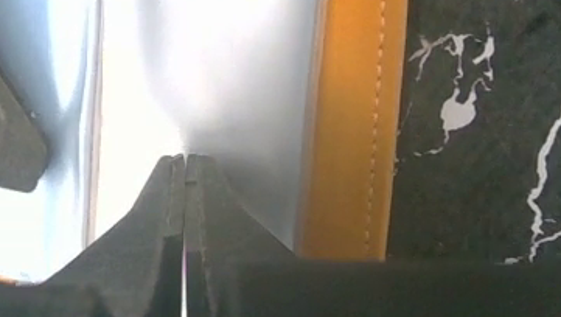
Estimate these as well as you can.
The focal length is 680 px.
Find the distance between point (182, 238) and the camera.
Approx. 9.6 cm.

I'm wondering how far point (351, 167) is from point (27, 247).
Approx. 9.4 cm.

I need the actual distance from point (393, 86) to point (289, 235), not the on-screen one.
Approx. 3.8 cm.

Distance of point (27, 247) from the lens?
Approx. 17.7 cm.

